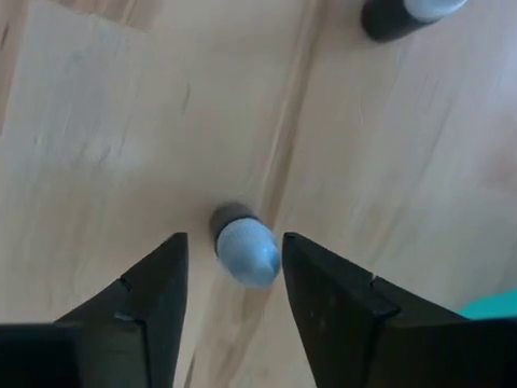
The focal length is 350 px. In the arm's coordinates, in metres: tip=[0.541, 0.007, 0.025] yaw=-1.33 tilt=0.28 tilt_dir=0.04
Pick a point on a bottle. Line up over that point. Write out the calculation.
Bottle: at (243, 247)
Going straight down, the gripper lands at: (243, 251)
Gap right in the image ≈ -0.001 m
Gap up in the image ≈ 0.002 m
Image right, in the arm's axes = (cos(yaw), sin(yaw)) = (cos(-1.33), sin(-1.33)) = (0.238, -0.971)
Image up, in the arm's axes = (-sin(yaw), cos(yaw)) = (0.971, 0.238)
Move = gap right · image right + gap up · image up = -0.001 · (0.238, -0.971) + 0.002 · (0.971, 0.238) = (0.002, 0.001) m
Goal = tip + move = (0.541, 0.007) + (0.002, 0.001) = (0.543, 0.008) m
Distance to move = √(0.002² + 0.001²) = 0.002 m
Lined up already (within 0.02 m)? 0.002 < 0.02, so yes
